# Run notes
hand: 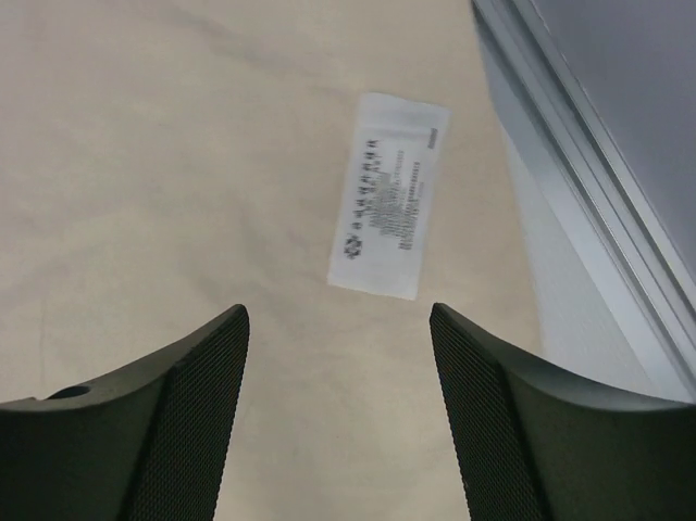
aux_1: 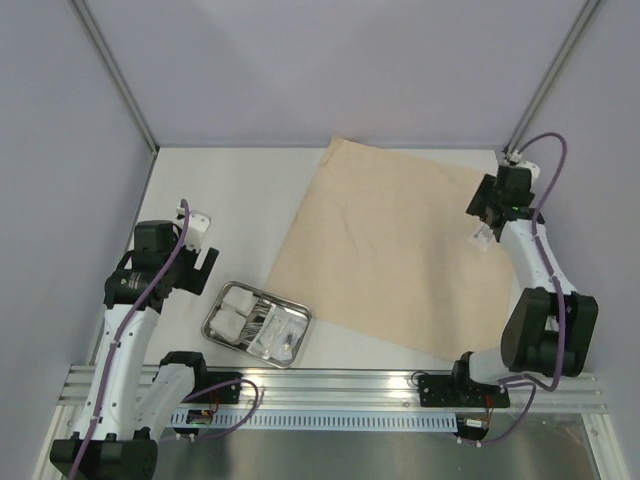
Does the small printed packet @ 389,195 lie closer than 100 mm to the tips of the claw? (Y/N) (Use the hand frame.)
N.
